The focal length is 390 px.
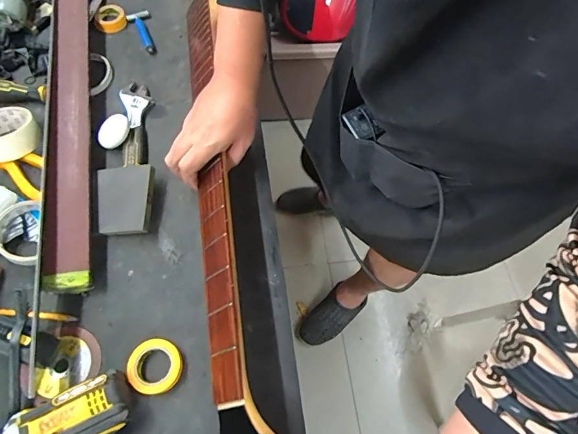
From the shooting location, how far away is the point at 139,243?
52.3 centimetres

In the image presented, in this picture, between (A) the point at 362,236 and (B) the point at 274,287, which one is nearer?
(B) the point at 274,287

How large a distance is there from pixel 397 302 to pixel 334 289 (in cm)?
20.9

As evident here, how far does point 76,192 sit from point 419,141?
1.439ft

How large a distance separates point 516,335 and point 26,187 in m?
0.616

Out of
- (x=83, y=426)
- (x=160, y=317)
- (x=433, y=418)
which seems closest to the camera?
(x=83, y=426)

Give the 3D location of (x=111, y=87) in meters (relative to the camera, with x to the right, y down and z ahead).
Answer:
(-0.299, -0.216, 0.636)

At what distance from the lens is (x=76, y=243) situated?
1.555 feet

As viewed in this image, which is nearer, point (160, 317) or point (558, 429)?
point (558, 429)

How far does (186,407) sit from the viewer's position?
1.434 ft

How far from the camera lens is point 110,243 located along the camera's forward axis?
1.698 ft

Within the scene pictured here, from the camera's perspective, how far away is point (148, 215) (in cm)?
51.5

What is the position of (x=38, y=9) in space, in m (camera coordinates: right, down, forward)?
(-0.462, -0.382, 0.695)

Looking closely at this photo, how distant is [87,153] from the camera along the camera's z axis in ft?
1.772

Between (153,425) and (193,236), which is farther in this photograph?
(193,236)

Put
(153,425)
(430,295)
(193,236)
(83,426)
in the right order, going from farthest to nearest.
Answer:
(430,295)
(193,236)
(153,425)
(83,426)

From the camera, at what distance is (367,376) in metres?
1.184

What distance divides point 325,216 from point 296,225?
10.9 cm

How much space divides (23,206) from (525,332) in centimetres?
59.4

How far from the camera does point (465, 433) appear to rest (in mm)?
324

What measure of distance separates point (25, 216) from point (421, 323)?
3.685 ft

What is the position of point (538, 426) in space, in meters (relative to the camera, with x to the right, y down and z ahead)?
(0.180, 0.151, 0.285)

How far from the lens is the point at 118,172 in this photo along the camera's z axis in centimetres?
54.6
